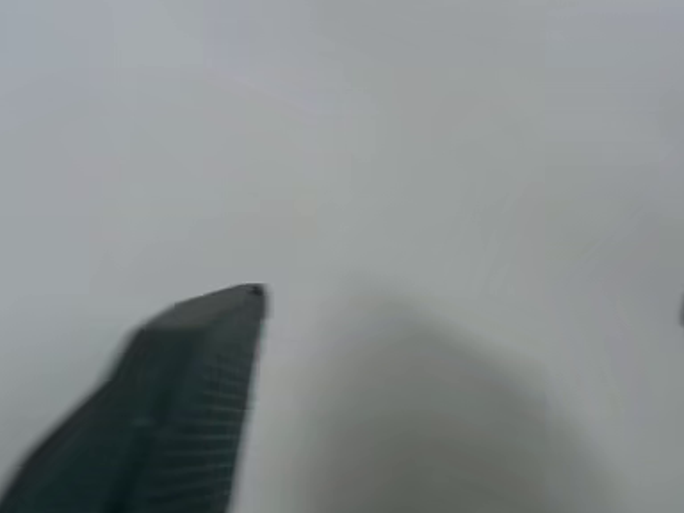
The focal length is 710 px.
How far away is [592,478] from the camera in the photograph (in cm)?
10.1

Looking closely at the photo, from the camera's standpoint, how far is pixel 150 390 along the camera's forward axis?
0.069 m

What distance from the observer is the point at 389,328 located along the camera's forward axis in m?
0.125

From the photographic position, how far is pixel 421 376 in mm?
118

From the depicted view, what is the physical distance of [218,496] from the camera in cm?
7.9

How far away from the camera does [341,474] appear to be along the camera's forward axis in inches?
4.15

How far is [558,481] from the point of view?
102 millimetres

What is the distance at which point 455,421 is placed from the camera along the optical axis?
112mm
